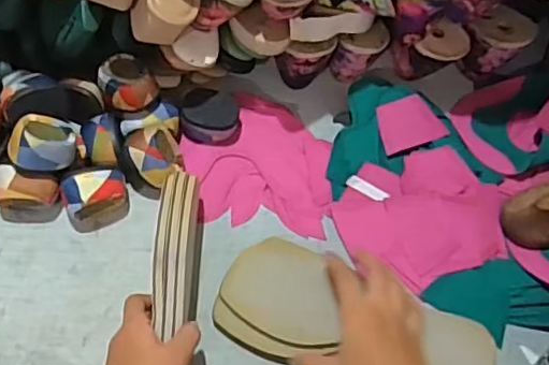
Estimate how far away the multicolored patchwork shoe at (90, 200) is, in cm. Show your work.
Opposite edges: (62, 200), (128, 200)
True size parallel to the image plane ≈ 6.6 cm
Apparent size = 128 − 62 = 66 px
Focal length ≈ 610 px
Depth = focal length × true size / apparent size = 610 × 6.6 / 66 = 61.0 cm
